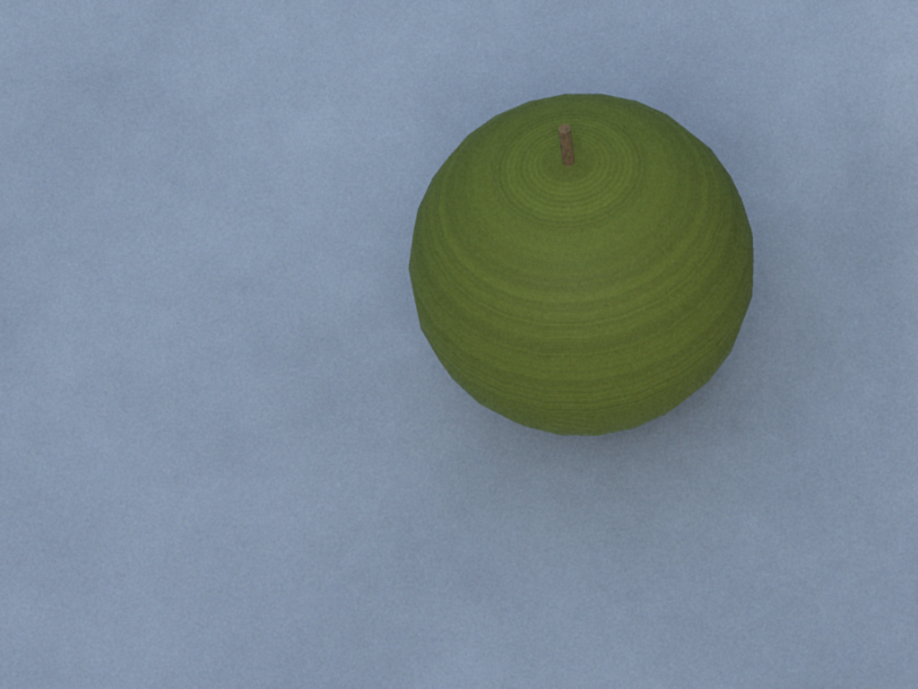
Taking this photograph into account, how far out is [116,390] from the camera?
0.59m

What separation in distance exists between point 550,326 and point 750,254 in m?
0.05

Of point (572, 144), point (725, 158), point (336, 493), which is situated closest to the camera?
point (572, 144)

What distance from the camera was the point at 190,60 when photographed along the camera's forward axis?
0.65 metres

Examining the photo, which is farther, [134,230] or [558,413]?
[134,230]

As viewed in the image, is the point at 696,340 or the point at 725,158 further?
the point at 725,158

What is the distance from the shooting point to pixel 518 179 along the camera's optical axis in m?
0.53

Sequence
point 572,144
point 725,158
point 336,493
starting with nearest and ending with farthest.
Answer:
point 572,144 < point 336,493 < point 725,158

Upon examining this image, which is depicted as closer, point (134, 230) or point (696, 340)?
point (696, 340)

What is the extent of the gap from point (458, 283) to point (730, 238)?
2.21 inches

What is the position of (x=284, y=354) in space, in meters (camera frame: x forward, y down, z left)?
(0.591, 0.002, 0.039)

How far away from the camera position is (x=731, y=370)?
57.4cm

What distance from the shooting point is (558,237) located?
1.705ft

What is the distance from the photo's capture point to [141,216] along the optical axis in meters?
0.62

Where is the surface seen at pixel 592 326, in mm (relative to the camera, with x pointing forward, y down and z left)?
(520, -4, -26)

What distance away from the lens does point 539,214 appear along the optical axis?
522 mm

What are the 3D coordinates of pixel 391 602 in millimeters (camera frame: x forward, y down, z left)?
(549, 54, 14)

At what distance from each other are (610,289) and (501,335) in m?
0.02

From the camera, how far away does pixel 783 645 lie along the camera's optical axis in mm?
532

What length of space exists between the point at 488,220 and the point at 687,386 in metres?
0.05

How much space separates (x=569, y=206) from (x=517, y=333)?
27 mm

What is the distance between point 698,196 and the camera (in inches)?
20.84

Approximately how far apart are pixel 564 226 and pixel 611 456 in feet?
0.22
